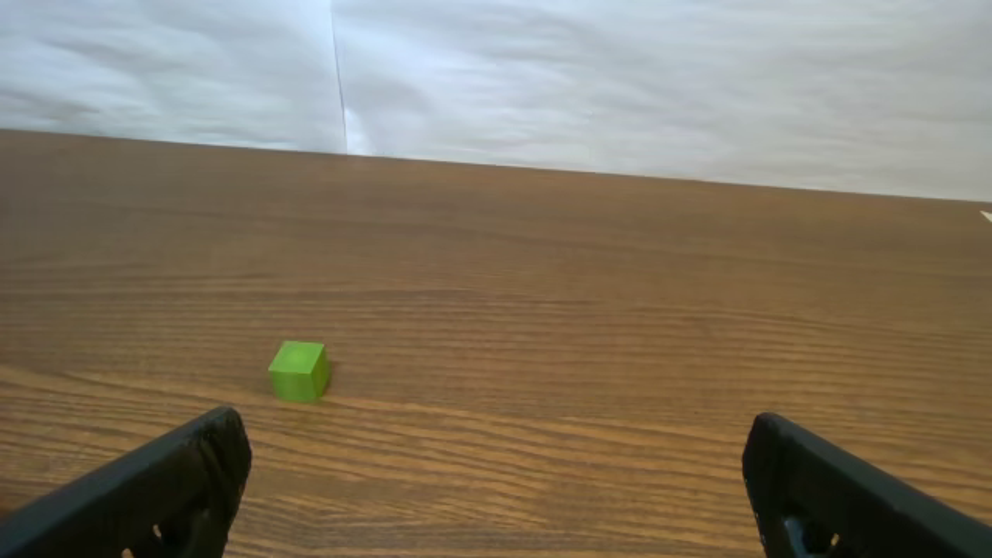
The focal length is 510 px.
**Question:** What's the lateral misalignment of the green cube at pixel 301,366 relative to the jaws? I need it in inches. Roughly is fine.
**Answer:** Taken left-right from the claw, the green cube at pixel 301,366 is located 5 inches left.

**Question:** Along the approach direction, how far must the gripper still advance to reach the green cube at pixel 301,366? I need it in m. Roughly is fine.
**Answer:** The along-axis distance from the fingertips to the green cube at pixel 301,366 works out to 0.18 metres.

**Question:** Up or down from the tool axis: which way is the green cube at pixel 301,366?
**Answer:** In the gripper frame, the vertical direction toward the green cube at pixel 301,366 is down.

